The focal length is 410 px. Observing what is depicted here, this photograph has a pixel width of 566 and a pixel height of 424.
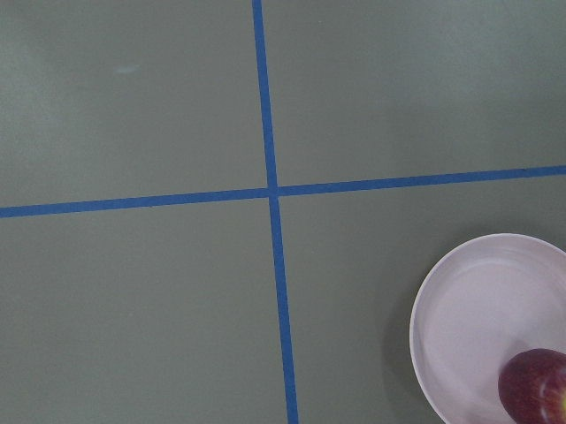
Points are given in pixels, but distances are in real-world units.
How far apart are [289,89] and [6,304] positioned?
35.7cm

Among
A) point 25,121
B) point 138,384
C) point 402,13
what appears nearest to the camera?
point 138,384

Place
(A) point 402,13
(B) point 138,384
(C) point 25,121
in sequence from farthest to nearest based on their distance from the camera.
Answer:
(A) point 402,13 > (C) point 25,121 > (B) point 138,384

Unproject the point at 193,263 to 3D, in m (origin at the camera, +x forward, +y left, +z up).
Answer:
(0.410, 0.090, -0.050)

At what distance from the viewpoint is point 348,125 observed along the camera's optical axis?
43.9 centimetres

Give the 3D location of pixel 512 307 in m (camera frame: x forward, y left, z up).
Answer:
(0.412, -0.231, -0.095)

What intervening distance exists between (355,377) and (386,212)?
0.17 meters

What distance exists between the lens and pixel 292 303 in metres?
0.41

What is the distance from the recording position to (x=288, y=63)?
0.45 m

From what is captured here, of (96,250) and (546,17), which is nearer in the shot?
(96,250)

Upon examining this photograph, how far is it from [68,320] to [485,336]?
41.0 cm

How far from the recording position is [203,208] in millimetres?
419

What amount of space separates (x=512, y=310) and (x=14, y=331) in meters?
0.49

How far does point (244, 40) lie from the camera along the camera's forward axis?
0.45 m

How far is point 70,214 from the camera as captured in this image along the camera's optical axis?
41.3 cm

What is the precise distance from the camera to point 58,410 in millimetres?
384

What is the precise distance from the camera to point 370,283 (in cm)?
41.4

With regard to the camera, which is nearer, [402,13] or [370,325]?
[370,325]

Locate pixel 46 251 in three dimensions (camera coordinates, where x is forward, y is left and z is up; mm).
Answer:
(406, 235, -37)

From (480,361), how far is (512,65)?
1.059ft

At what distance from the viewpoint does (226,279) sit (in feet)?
1.34

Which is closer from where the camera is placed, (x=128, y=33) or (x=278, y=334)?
(x=278, y=334)

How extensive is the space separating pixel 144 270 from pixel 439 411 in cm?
30.7
